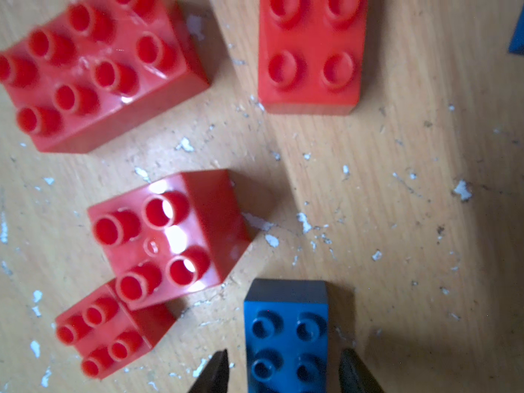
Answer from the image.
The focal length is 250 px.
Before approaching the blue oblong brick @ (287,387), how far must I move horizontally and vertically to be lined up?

I'd say 3 mm right and 8 mm down.

